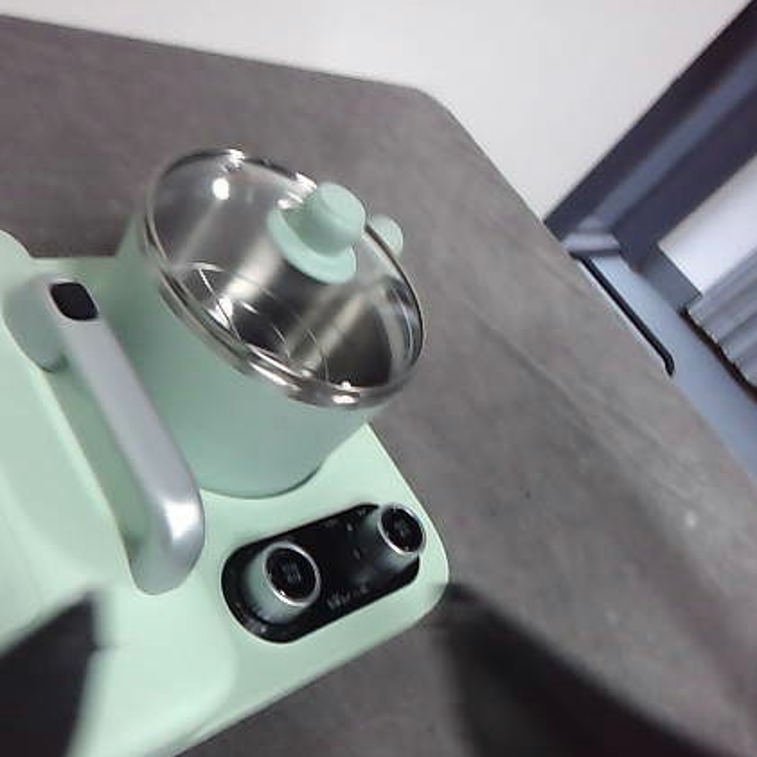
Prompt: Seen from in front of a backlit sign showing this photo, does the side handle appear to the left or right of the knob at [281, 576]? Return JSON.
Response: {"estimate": "left"}

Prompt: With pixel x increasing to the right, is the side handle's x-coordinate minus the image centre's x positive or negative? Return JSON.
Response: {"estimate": "negative"}

